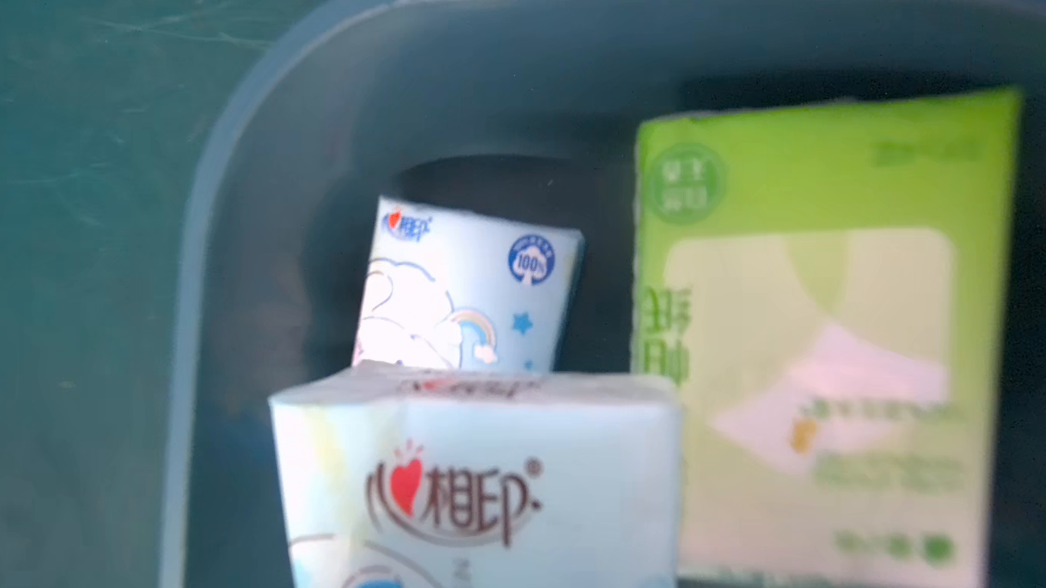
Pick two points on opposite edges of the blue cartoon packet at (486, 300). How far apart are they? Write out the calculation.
Physical size ~ 4.9 cm
Edge pixels: (365, 280), (565, 313)
Apparent size = sqrt((565 - 365)**2 + (313 - 280)**2) = 203 px
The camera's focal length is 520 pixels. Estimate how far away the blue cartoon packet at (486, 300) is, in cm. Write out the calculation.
Depth = focal length * physical size / apparent size = 520 * 4.9 / 203 = 12.6 cm
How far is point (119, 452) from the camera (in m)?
0.190
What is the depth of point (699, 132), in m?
0.087
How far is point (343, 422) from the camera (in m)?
0.062
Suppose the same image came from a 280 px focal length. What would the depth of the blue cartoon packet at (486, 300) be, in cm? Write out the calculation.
Depth = focal length * physical size / apparent size = 280 * 4.9 / 203 = 6.8 cm
